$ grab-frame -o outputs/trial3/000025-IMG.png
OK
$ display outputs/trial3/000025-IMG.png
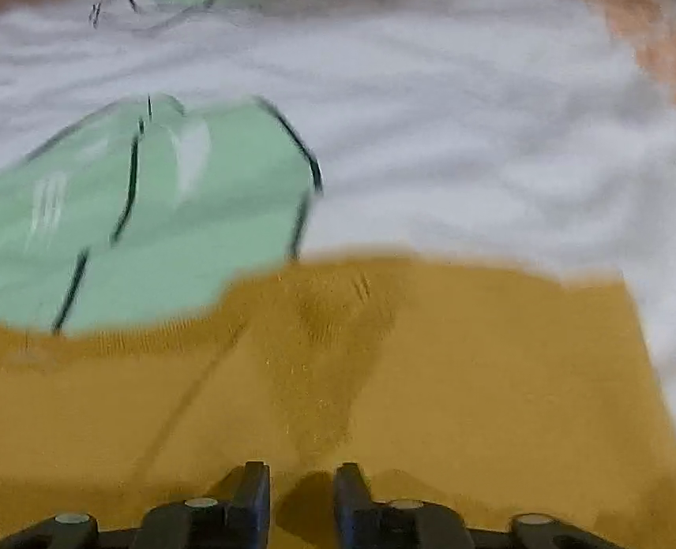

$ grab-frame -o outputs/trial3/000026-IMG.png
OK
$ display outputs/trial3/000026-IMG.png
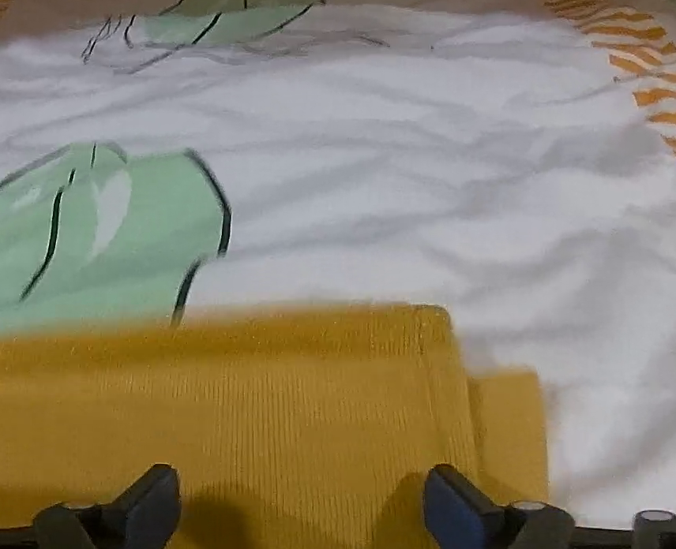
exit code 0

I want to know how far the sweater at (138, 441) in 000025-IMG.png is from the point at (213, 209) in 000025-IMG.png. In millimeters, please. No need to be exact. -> roughly 133 mm
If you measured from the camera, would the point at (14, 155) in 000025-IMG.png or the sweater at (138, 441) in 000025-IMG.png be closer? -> the sweater at (138, 441) in 000025-IMG.png
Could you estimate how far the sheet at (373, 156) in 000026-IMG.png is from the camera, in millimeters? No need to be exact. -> roughly 318 mm
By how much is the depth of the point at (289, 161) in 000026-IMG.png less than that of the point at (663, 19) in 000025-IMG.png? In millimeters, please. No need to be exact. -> 174 mm
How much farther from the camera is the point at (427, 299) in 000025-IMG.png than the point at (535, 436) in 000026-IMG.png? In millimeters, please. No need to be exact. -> 55 mm
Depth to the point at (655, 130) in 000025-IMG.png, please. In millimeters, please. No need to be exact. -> roughly 354 mm
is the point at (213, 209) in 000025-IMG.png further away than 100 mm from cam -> yes
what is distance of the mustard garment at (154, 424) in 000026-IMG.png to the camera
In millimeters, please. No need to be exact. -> roughly 183 mm
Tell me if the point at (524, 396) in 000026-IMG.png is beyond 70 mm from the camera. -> yes
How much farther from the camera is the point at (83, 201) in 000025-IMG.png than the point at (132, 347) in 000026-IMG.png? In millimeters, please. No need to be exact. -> 89 mm
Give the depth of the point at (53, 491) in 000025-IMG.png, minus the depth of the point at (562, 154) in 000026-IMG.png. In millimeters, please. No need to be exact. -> -169 mm
